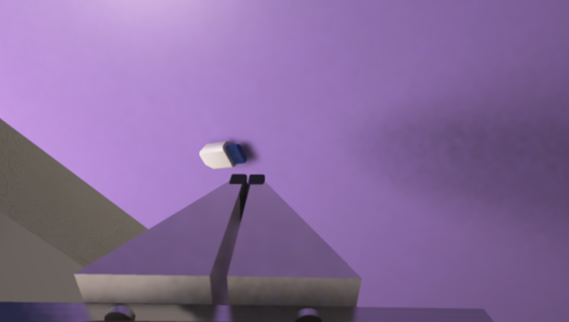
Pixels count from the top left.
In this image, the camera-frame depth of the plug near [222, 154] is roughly 17.6 cm.
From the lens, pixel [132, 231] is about 228.3 cm away.
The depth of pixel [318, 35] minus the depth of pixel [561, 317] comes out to -6.6 cm.
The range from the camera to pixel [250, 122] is 16.5 cm.
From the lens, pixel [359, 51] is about 12.1 cm away.
